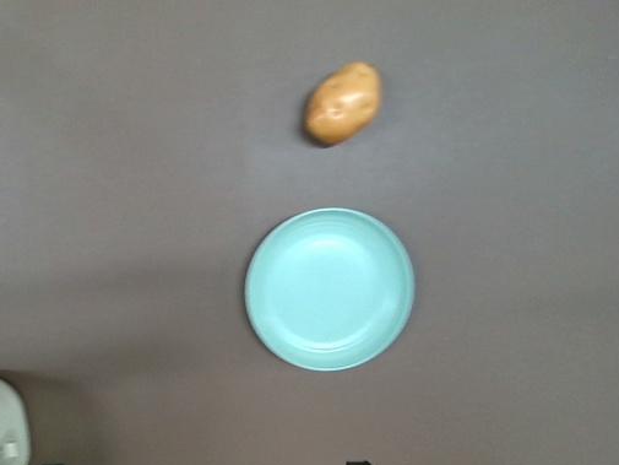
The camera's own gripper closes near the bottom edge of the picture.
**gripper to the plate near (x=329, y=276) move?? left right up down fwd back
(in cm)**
The move is 11.6 cm to the right, 2.1 cm up and 43.3 cm forward.

